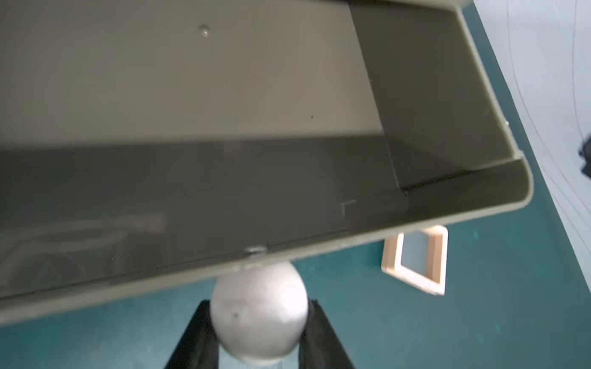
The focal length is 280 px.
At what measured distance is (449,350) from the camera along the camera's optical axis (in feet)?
1.134

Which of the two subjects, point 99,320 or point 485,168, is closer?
point 485,168

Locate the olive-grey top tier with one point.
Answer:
(166, 87)

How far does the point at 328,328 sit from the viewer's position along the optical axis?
84 mm

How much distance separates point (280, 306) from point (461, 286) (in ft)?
1.186

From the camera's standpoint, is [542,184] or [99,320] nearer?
[99,320]

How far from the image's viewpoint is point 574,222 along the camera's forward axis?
53.1cm

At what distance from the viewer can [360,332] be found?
0.300 meters

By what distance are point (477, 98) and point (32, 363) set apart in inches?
11.48

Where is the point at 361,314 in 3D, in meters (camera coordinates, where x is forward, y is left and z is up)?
(0.304, -0.062, -0.119)

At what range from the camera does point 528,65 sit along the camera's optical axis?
56.0 centimetres

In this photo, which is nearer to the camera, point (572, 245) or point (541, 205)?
point (541, 205)

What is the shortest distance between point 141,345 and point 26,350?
72mm

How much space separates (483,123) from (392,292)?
0.247 m

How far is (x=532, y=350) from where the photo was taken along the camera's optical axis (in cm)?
40.5

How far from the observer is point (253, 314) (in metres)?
0.079

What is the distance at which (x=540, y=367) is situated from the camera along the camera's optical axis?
1.328 feet

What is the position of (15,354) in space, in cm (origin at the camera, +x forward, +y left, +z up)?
(17.6, 18.6, -10.6)
